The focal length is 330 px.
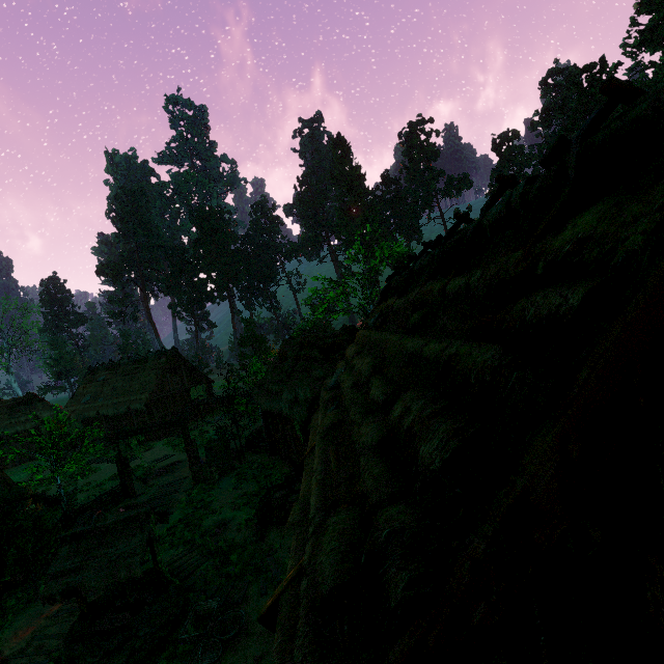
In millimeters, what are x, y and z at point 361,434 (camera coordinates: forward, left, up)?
(4543, -405, -1398)

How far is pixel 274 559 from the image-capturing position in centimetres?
1005

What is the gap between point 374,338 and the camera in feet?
28.1

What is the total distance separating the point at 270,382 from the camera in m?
18.1

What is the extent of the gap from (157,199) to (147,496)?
246ft

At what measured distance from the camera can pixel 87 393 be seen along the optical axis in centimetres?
3425

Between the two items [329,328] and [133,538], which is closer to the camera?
[133,538]

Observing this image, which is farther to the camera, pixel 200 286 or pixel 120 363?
pixel 200 286

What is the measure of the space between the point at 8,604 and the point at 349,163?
6019 centimetres

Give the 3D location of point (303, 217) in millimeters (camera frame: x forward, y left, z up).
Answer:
(59188, 5086, 20438)

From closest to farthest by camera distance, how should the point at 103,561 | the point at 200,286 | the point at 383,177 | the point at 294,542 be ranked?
the point at 294,542 < the point at 103,561 < the point at 383,177 < the point at 200,286

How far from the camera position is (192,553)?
11383 millimetres

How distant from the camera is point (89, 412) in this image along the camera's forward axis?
32.0m

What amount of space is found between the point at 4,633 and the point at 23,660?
1583 mm

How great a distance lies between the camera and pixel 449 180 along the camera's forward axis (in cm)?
5066

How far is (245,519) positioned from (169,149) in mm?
82041

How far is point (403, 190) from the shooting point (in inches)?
2245

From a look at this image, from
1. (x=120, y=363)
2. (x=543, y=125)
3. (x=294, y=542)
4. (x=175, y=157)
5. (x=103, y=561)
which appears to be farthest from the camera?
(x=175, y=157)

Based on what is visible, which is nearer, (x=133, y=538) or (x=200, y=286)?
(x=133, y=538)

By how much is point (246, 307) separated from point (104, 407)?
3347 cm

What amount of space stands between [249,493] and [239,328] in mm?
63878

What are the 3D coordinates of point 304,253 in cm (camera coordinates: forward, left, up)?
(6112, 506, 1442)

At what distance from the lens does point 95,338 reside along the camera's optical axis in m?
74.2
